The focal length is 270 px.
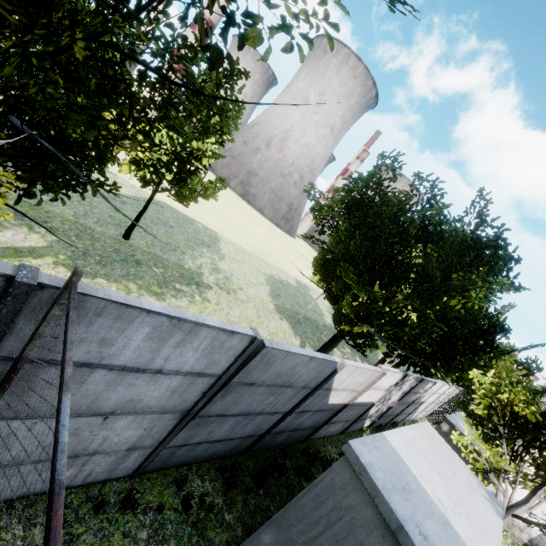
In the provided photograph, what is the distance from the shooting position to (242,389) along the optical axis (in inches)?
190

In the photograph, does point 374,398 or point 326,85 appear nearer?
point 374,398

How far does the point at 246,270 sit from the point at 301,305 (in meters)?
6.21

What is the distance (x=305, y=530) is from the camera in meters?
4.21

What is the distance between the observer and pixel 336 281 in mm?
10102

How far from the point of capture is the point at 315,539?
4094 millimetres

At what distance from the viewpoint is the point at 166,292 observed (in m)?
10.9

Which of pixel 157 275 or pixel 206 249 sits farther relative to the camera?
pixel 206 249

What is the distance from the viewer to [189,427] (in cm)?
486

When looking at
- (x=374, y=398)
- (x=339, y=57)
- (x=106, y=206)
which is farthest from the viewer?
(x=339, y=57)

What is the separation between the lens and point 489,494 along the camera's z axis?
669 centimetres

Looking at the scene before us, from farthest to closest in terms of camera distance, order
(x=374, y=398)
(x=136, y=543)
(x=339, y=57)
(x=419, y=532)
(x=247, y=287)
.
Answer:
(x=339, y=57)
(x=247, y=287)
(x=374, y=398)
(x=136, y=543)
(x=419, y=532)

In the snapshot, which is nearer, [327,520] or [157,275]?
[327,520]

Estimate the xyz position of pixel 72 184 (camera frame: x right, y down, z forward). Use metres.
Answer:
(-2.29, -1.01, 3.13)

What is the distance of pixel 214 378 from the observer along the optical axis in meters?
4.41

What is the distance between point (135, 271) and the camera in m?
10.5

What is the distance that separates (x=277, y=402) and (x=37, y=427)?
4.09m

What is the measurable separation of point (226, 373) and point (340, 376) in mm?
3496

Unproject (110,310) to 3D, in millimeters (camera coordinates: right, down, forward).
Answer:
(-1649, 376, 2770)

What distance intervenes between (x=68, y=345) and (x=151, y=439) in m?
3.77

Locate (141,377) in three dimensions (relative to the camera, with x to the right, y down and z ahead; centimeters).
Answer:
(-173, 137, 358)

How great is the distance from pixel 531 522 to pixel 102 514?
10325 mm

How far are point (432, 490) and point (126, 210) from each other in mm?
16146
